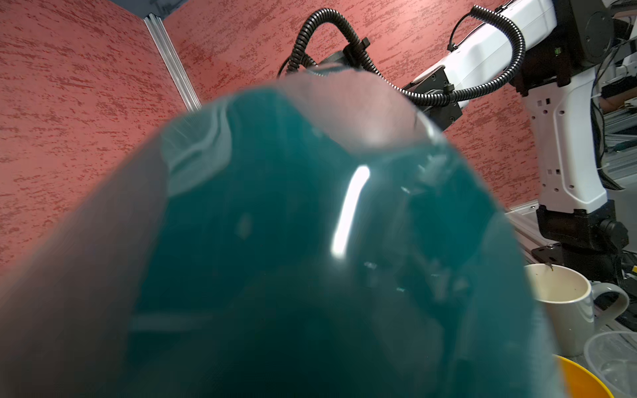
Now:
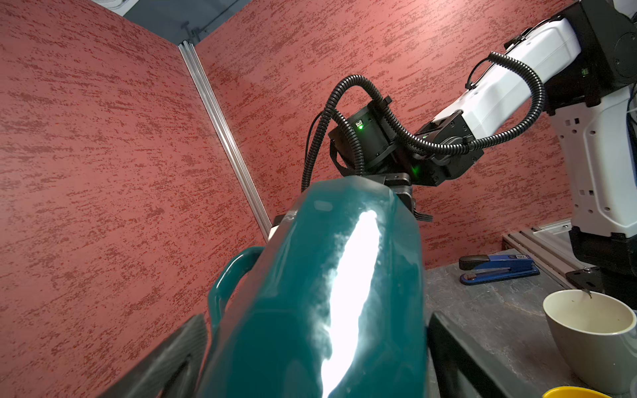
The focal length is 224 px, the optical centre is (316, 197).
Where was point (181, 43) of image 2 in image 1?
[147, 16]
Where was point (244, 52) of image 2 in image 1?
[217, 28]
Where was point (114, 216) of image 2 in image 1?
[74, 203]
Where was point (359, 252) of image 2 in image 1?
moved
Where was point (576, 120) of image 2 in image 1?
[547, 101]
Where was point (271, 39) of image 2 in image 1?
[247, 16]
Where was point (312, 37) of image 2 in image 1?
[291, 14]
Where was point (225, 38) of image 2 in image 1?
[197, 13]
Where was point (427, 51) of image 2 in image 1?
[407, 33]
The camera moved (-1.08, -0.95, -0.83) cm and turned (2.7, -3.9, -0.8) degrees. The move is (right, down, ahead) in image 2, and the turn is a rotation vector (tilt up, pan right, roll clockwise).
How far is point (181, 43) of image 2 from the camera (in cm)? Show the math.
In image 1: (147, 16)
Lens distortion: small, but non-square pixels can throw off triangulation
Depth ≈ 75.3 cm
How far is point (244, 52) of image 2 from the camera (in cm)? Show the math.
In image 1: (217, 28)
Lens distortion: small, but non-square pixels can throw off triangulation
Depth ≈ 74.0 cm
